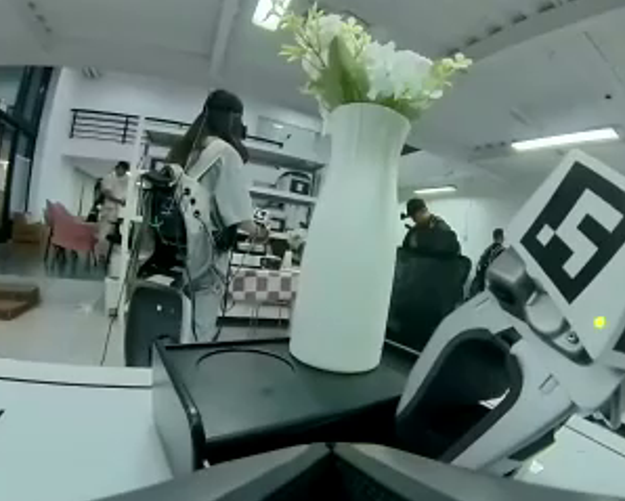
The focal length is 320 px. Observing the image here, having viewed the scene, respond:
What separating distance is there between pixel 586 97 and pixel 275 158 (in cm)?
333.9

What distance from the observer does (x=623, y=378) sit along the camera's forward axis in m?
0.093

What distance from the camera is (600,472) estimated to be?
0.662 ft

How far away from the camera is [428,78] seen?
246 millimetres

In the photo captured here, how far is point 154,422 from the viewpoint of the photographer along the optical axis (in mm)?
249

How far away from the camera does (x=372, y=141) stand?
0.267 m

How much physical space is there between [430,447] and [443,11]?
293.2cm

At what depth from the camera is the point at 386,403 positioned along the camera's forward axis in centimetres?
22.5

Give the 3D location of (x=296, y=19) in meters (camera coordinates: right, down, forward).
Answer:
(-0.015, -0.190, 0.235)

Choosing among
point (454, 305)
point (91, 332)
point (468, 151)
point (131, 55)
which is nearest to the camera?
point (454, 305)

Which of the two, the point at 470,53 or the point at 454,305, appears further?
the point at 470,53

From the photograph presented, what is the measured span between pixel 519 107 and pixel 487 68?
2.872 feet

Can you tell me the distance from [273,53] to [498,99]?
250.2 cm

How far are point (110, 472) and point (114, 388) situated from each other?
0.135 m

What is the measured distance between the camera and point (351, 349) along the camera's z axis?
0.862 ft

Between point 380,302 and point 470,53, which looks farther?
point 470,53

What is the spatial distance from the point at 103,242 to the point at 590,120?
630.4cm

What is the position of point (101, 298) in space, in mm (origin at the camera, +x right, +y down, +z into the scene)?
(-2513, 511, 3386)

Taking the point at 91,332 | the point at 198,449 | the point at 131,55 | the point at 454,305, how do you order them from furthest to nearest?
1. the point at 131,55
2. the point at 91,332
3. the point at 454,305
4. the point at 198,449

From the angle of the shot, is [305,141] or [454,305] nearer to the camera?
[454,305]

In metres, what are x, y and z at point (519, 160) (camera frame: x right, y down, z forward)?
(3.231, -1.522, 4.421)

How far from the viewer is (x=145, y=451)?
0.211 metres

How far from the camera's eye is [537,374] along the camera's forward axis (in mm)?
127
